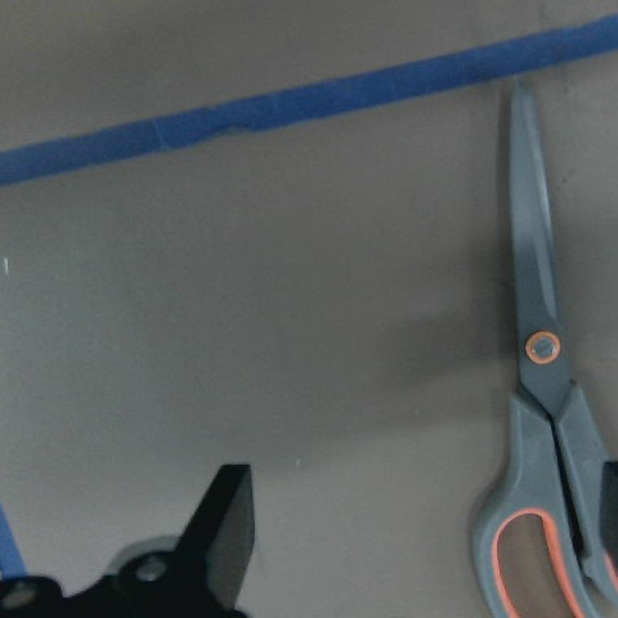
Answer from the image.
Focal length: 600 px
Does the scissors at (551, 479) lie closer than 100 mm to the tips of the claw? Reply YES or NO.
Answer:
YES
